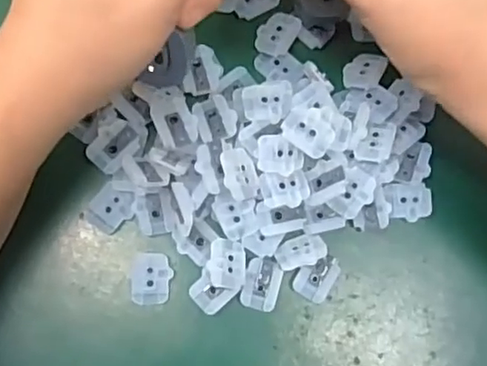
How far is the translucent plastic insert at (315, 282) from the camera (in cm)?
25.6
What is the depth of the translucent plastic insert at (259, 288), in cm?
25.1
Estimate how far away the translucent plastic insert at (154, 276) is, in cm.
25.0
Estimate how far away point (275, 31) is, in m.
0.266
